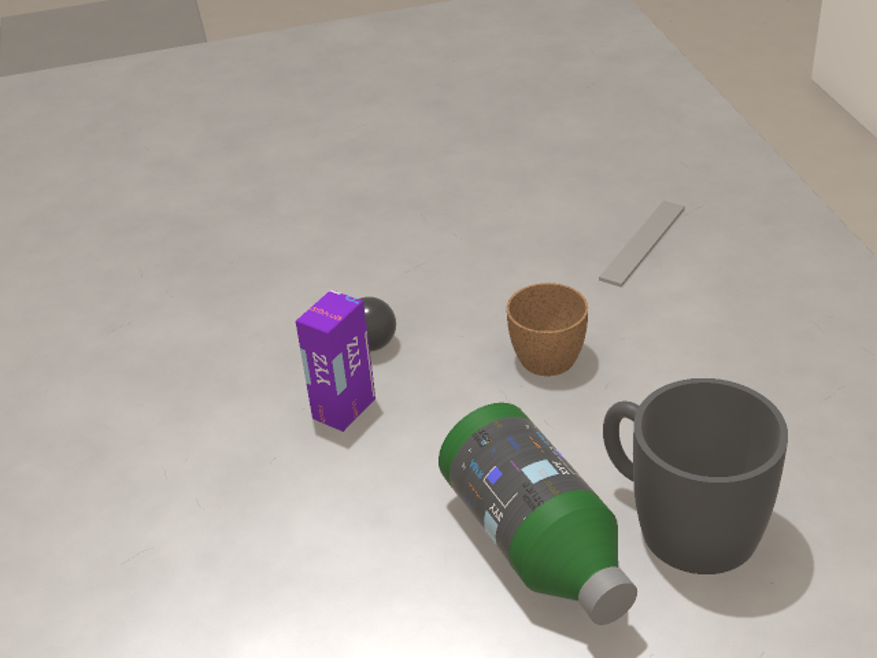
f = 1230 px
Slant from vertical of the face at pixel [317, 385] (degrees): 0
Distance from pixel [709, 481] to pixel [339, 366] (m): 0.259
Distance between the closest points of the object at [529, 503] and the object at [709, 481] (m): 0.018
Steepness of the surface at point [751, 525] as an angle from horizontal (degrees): 85
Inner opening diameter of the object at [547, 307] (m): 0.053
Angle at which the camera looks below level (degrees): 39
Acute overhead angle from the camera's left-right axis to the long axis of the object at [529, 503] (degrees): 62
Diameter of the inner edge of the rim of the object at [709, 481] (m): 0.077
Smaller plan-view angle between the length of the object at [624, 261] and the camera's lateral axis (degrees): 58
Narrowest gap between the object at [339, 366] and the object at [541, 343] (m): 0.099
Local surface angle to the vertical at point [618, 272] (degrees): 89
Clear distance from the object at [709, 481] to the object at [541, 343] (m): 0.096
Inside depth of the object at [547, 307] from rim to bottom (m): 0.043
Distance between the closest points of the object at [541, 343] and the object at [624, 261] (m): 0.075
